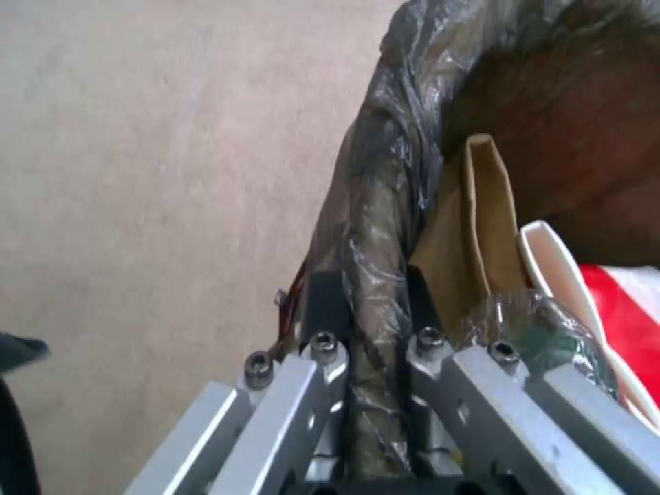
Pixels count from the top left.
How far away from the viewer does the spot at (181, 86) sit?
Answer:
That's 0.803 metres.
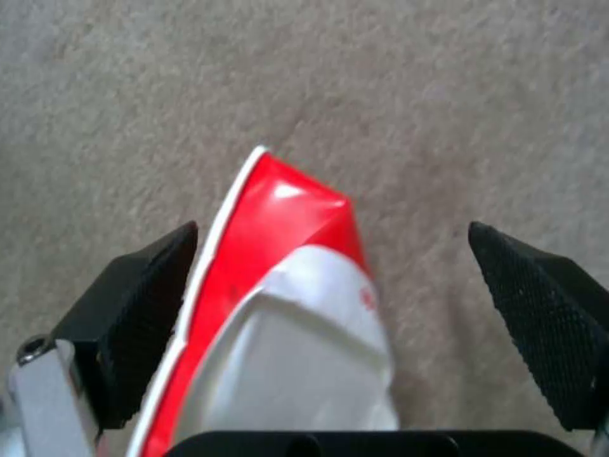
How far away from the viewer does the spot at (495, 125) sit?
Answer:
That's 0.192 metres.
